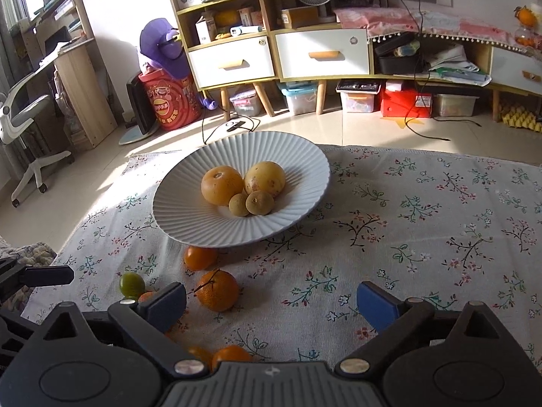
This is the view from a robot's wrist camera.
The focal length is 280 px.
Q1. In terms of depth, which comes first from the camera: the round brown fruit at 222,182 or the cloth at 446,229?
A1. cloth

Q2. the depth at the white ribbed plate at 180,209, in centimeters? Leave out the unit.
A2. 31.6

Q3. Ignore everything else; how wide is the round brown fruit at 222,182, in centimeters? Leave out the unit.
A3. 4.9

